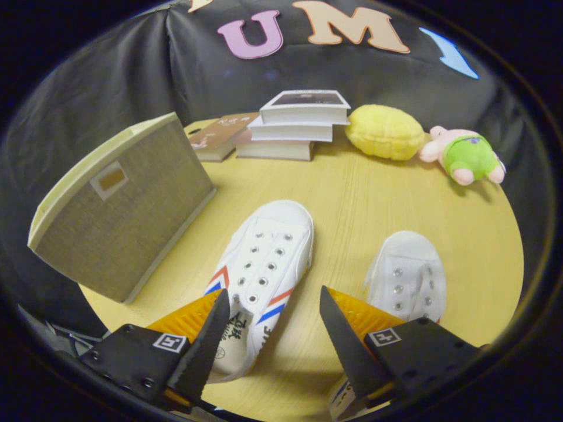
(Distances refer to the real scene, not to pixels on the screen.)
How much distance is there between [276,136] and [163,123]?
21.5cm

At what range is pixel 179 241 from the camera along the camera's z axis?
10.63 inches

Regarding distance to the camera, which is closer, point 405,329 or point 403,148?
point 405,329

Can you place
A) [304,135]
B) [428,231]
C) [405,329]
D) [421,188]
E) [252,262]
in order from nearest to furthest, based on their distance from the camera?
[405,329], [252,262], [428,231], [421,188], [304,135]

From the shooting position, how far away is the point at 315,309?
0.569 feet

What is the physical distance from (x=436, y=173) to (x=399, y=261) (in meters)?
0.28

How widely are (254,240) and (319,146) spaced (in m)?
0.30

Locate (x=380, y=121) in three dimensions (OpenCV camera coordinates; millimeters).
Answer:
(183, -192, 285)

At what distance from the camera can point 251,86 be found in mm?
627

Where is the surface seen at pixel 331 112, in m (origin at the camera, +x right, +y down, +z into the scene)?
(0.091, -0.206, 0.298)

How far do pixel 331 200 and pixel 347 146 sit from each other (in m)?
0.19

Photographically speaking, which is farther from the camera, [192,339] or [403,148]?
[403,148]

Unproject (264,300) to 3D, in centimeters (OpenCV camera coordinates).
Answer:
(-1.4, 8.7, 14.6)

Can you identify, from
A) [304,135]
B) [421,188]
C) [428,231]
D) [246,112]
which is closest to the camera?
[428,231]

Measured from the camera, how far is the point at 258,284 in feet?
0.52

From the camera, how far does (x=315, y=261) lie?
215 mm

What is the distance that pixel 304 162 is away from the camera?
0.36m

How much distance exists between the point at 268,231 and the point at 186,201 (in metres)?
0.16

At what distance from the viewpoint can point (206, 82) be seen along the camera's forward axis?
63.9 cm

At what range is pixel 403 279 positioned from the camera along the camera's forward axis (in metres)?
0.14

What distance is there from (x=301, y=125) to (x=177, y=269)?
1.118 feet

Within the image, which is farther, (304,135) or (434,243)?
(304,135)

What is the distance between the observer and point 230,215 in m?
0.29
